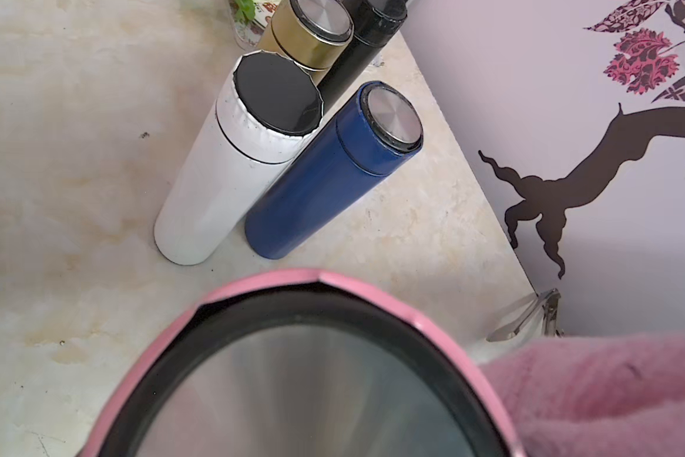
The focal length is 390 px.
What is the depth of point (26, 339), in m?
0.308
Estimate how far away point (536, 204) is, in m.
0.725
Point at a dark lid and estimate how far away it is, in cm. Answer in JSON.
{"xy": [278, 93], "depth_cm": 24.1}
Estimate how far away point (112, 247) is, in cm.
36.9
